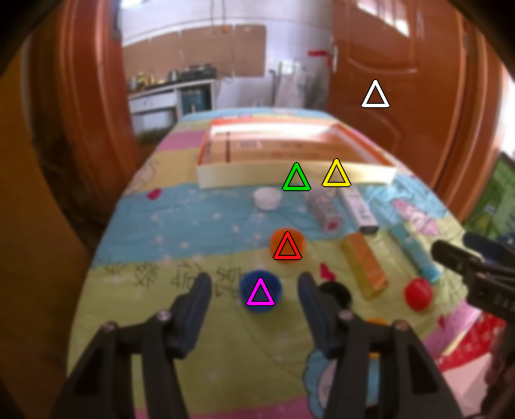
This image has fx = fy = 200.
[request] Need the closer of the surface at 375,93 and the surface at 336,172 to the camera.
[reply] surface at 336,172
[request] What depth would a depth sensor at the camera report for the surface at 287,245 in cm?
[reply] 17.2
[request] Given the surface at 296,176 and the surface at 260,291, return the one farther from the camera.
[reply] surface at 296,176
